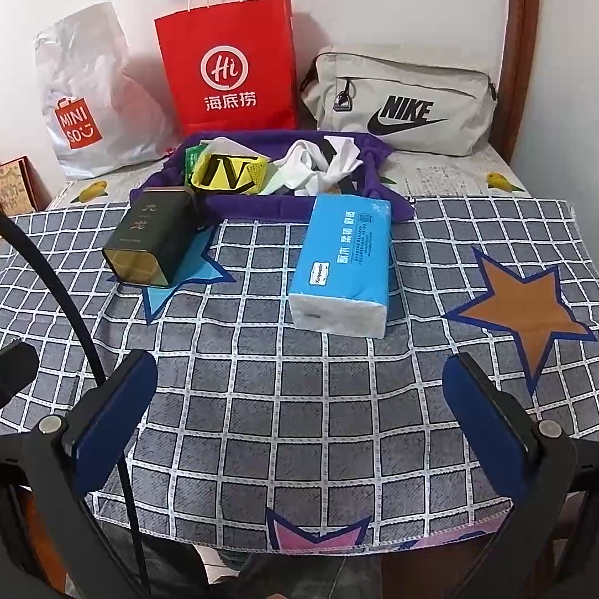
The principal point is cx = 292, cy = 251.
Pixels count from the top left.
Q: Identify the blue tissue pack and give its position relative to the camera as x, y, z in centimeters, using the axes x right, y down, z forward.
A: (3.2, 3.2, 28.8)
